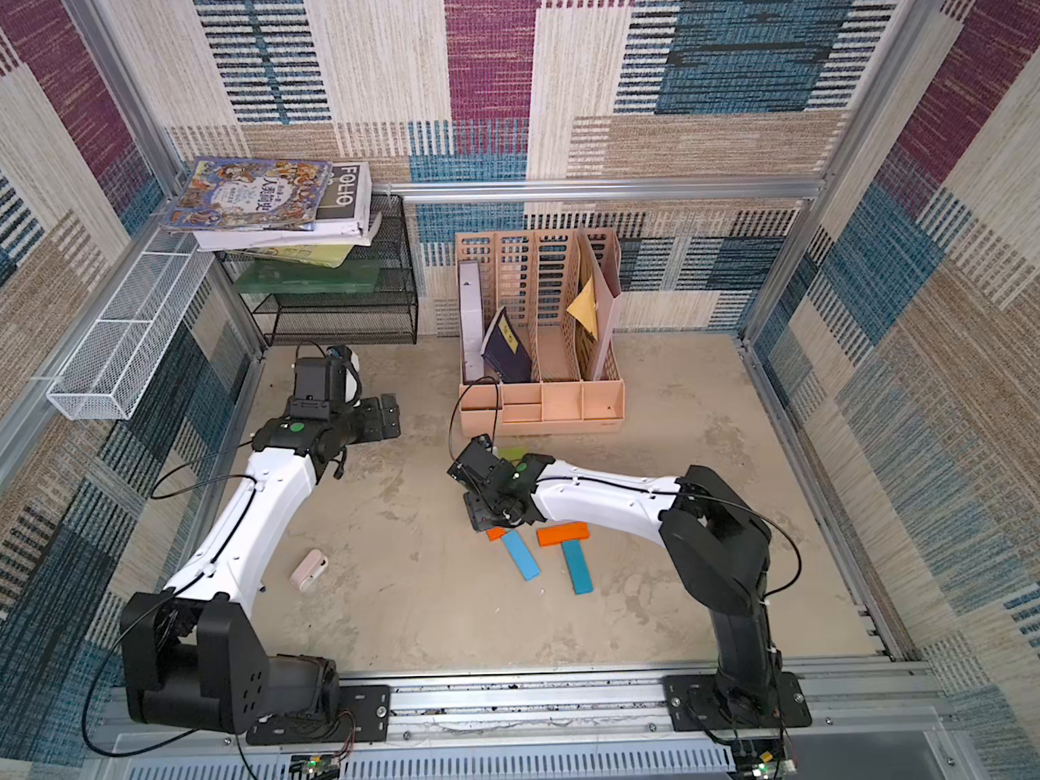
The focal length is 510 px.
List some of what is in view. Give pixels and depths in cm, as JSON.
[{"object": "teal building block", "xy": [580, 578], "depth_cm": 87.6}, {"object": "colourful illustrated book", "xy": [234, 194], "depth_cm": 82.9}, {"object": "pink folder in organizer", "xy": [602, 248], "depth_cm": 108.6}, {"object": "dark navy notebook", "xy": [503, 347], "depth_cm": 106.6}, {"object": "yellow paper envelope", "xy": [582, 307], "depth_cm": 92.5}, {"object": "white binder in organizer", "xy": [470, 271], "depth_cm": 106.5}]
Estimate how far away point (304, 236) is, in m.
0.80
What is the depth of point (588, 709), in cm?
76.7
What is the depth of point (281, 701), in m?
0.56
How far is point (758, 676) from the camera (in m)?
0.62
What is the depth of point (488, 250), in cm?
108.4
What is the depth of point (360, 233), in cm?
82.0
